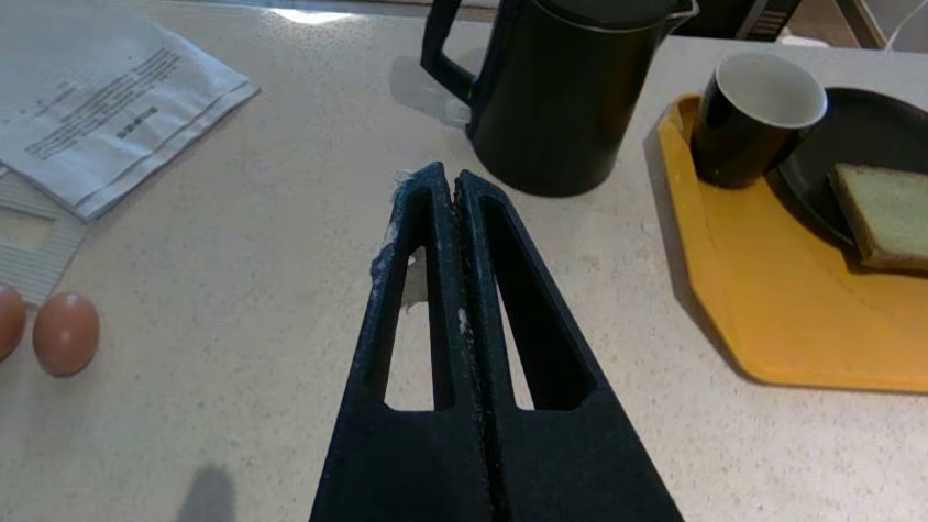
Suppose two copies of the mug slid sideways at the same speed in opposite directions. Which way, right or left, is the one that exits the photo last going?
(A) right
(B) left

(B)

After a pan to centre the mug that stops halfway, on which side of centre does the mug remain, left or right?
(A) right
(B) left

(A)

